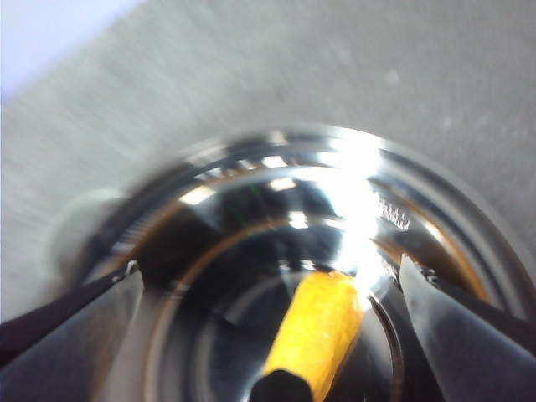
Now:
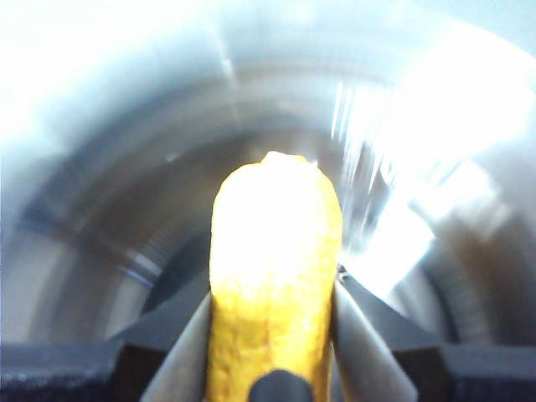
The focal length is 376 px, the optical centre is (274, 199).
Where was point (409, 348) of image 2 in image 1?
on the gripper
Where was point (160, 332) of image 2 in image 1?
on the gripper
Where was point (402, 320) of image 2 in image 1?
on the gripper
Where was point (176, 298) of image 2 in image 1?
on the gripper
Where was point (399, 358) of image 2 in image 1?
on the gripper
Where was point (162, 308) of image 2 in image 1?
on the gripper
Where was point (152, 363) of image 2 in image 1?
on the gripper
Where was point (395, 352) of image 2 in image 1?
on the gripper
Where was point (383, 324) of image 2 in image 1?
on the gripper
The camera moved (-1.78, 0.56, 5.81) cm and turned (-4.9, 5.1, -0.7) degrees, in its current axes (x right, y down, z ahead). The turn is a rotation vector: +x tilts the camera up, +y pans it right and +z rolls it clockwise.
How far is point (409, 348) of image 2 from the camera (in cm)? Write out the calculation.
Same point in image 1: it moves with the camera, so can't triangulate
Depth by eye ~ 7.5 cm
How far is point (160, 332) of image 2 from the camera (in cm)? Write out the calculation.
Same point in image 1: it moves with the camera, so can't triangulate
Depth by eye ~ 7.7 cm
